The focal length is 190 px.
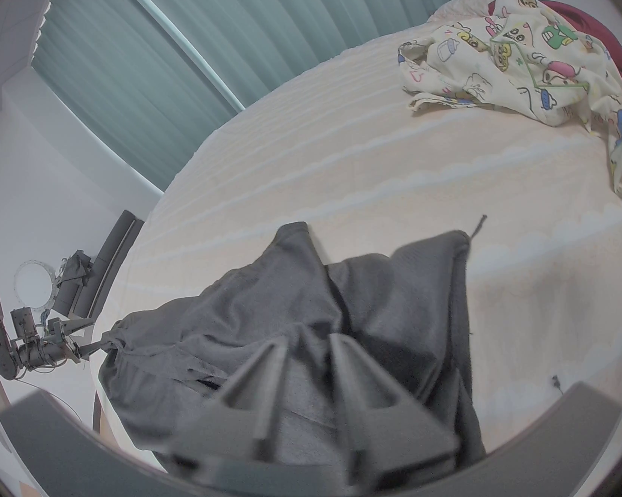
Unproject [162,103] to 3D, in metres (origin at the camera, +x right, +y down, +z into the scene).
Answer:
(-1.231, -1.185, 1.092)

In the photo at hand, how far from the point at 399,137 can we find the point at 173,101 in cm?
185.3

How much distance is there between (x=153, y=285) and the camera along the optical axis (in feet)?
1.039

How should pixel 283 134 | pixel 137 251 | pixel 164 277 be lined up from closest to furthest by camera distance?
pixel 164 277 < pixel 283 134 < pixel 137 251

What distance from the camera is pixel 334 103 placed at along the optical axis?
31.1cm

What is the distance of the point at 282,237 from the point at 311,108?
1.123ft

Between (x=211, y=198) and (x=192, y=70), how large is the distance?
4.726 ft

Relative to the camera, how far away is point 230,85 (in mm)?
1044

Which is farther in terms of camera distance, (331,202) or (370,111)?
(370,111)

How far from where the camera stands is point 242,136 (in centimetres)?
52.7

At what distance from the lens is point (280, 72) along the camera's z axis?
98.4 centimetres

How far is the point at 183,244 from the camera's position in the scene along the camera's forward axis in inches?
12.70

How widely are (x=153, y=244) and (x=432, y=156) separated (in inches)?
25.40

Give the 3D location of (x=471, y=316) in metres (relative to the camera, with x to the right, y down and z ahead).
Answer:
(0.086, 0.037, 0.085)

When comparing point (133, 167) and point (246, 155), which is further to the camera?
point (133, 167)

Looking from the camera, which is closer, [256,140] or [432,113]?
[432,113]

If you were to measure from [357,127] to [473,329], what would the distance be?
24.9 centimetres

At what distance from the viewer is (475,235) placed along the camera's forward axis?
101 millimetres

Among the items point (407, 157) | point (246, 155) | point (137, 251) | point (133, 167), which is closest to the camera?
point (407, 157)

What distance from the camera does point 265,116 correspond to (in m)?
0.527

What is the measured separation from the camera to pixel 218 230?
0.889 ft

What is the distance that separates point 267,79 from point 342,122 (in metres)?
1.275

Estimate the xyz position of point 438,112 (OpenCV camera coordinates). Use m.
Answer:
(0.144, -0.147, 0.163)
